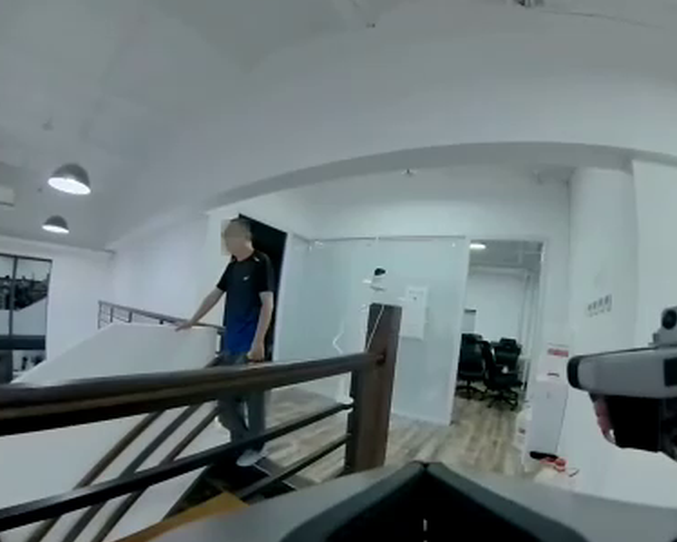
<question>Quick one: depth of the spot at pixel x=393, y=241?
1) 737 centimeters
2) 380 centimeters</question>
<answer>2)</answer>
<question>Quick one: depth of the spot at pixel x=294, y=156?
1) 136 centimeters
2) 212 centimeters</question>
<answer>2)</answer>
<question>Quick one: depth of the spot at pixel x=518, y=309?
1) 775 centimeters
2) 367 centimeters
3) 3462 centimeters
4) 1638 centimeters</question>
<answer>2)</answer>
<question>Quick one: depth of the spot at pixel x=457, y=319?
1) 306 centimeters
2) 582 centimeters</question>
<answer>1)</answer>
